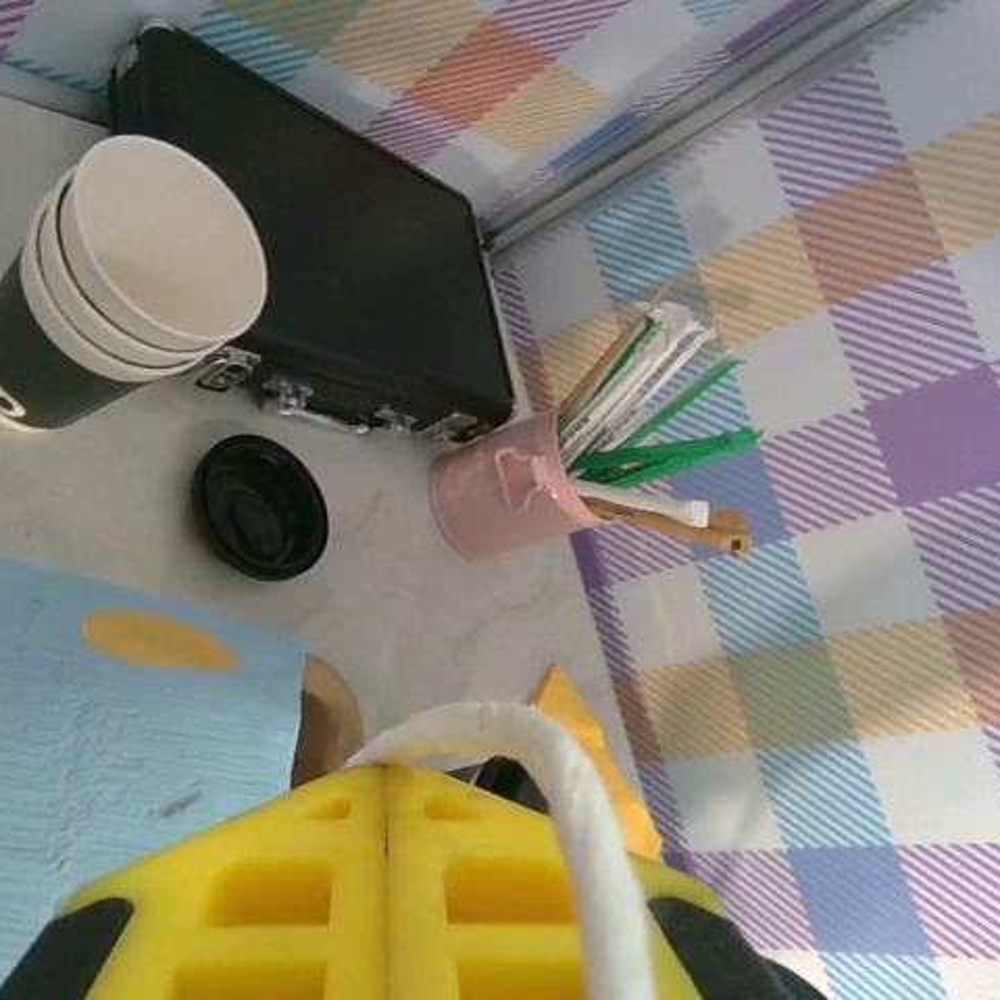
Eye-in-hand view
Prompt: If you guide a person sharing the camera's view toward the black lid by clock directions, with 12 straight ahead, is it closer to 9 o'clock or 3 o'clock?
A: 9 o'clock
B: 3 o'clock
Response: A

Prompt: If you covered the right half of this photo with your hand, would most of the black lid still be visible?
A: yes
B: no
Response: A

